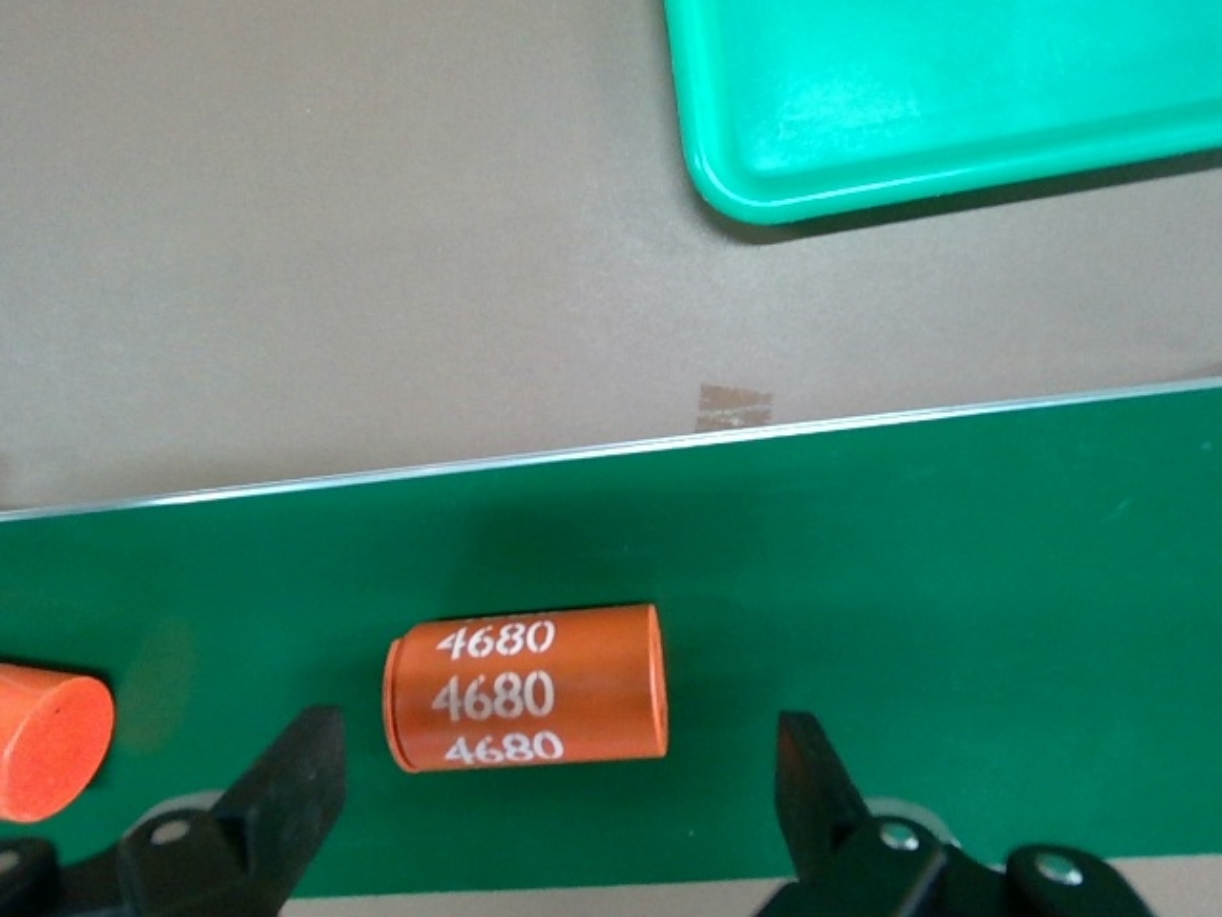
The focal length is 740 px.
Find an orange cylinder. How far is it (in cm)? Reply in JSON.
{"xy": [548, 686], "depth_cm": 21.1}
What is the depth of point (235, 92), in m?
0.302
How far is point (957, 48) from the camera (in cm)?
27.5
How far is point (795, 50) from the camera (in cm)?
28.0
